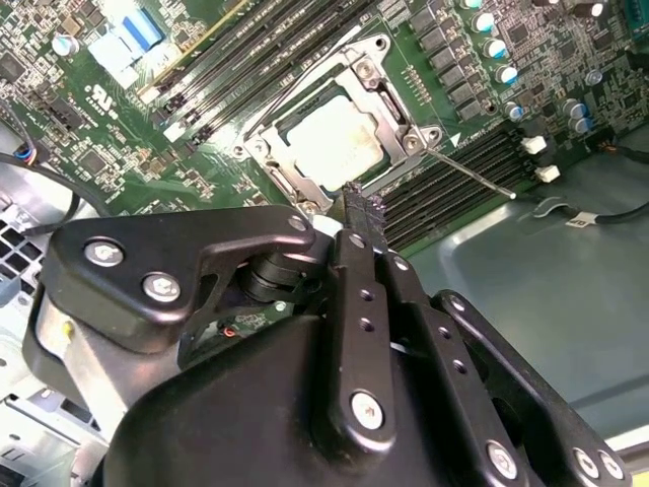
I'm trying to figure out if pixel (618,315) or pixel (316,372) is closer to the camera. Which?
Pixel (316,372), it seems.
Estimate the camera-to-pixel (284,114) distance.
Approximately 21.2 centimeters.
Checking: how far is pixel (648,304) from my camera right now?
About 15.5 centimeters from the camera.
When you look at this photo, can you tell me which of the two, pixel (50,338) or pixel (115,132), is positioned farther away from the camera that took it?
Pixel (115,132) is deeper.
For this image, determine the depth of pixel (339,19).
I'd say 19.2 centimeters.
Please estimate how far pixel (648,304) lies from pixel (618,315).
My estimate is 1.1 centimeters.
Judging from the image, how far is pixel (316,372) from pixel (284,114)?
It's about 16.8 centimeters.
